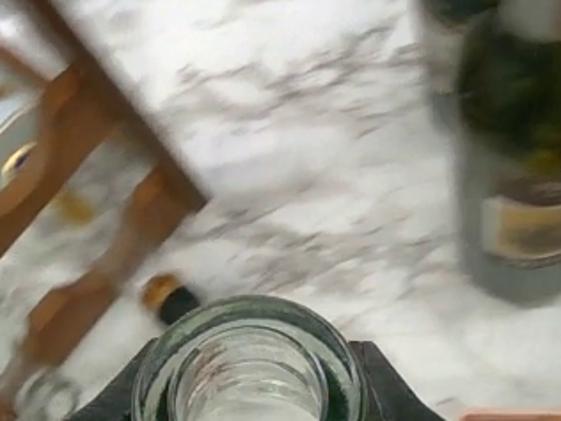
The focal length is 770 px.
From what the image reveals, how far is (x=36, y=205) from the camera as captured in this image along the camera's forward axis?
391 millimetres

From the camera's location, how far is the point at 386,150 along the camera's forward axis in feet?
1.624

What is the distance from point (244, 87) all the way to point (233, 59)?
26 millimetres

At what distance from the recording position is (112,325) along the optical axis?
0.489 metres

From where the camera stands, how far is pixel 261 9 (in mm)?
564

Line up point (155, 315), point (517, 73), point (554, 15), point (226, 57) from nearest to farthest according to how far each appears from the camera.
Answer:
1. point (554, 15)
2. point (517, 73)
3. point (155, 315)
4. point (226, 57)

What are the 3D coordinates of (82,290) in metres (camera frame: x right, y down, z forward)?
(-0.120, 0.049, 0.467)

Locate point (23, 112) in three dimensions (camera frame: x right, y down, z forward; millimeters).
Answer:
(-154, -58, 469)

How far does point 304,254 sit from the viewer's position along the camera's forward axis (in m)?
0.479

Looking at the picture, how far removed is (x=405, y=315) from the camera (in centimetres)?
44.8

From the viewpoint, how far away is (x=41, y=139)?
38.3 centimetres

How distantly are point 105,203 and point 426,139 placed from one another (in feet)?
0.680

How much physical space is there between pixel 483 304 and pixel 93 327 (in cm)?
24.3

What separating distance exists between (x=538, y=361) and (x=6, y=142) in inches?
13.04

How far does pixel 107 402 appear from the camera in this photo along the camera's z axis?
0.108m

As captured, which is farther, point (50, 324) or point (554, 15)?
point (50, 324)

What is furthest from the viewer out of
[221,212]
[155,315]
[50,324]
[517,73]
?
[221,212]

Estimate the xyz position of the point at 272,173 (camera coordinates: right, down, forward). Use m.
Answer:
(-0.005, -0.024, 0.507)

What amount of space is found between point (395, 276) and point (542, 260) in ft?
0.377

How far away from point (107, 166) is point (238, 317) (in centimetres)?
39.1

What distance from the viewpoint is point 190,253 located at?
497 millimetres
